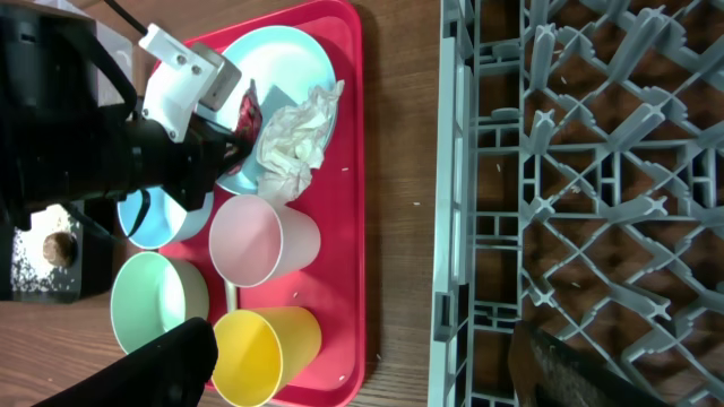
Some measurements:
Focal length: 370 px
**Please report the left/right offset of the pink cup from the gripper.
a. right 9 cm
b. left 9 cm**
b

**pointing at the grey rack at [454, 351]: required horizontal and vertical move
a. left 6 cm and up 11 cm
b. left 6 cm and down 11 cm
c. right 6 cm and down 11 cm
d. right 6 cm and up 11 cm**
c

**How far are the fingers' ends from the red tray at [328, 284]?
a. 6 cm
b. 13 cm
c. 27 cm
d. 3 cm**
c

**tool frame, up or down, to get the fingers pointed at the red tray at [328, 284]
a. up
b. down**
b

